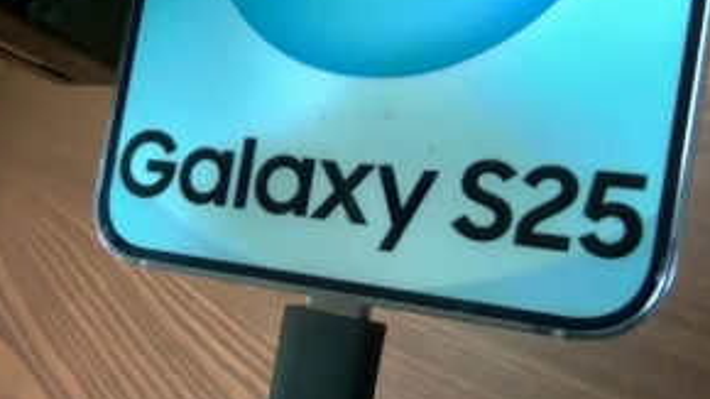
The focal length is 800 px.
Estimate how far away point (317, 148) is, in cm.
9.2
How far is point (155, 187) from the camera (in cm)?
10.0
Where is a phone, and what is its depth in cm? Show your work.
Location: (417, 45)
Edges: (137, 2), (698, 88)
Size in the image = √((698 − 137)² + (88 − 2)²) = 568 px
Physical size ≈ 6.7 cm
Distance from the camera = focal length × physical size ÷ size in the image = 800 × 6.7 ÷ 568 = 9.4 cm
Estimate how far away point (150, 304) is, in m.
0.370
